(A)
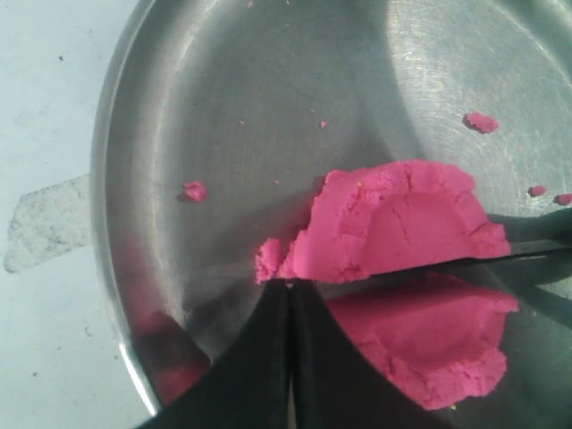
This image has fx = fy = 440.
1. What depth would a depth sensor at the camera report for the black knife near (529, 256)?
18.8 centimetres
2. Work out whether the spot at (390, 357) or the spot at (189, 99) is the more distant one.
The spot at (189, 99)
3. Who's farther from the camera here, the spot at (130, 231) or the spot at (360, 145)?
The spot at (360, 145)
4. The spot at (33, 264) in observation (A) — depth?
12.6 centimetres
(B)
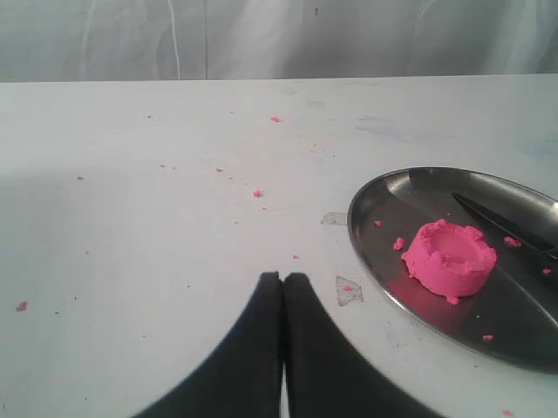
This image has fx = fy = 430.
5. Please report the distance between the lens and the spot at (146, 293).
32.2 centimetres
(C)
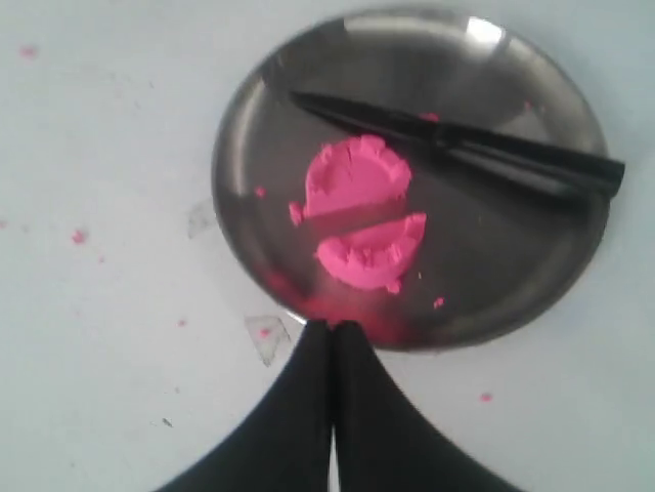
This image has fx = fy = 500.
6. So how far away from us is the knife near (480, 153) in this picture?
33.4 centimetres
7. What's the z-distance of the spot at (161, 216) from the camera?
34.8 centimetres
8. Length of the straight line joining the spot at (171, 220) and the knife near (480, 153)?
21.3 centimetres
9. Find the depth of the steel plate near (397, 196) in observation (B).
46.1 centimetres
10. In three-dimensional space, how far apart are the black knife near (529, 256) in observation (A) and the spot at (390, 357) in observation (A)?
9.9 centimetres
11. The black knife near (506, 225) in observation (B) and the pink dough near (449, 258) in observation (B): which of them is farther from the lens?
The black knife
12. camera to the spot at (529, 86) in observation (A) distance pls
21.1 centimetres
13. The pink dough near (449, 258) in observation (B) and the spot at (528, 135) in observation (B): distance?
39.9 centimetres
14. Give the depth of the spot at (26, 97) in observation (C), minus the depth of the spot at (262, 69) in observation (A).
24.6 centimetres
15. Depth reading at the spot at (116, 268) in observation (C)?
33.3 centimetres
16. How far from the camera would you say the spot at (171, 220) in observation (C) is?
34.6 centimetres
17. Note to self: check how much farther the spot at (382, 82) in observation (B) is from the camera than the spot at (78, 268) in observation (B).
44.7 centimetres
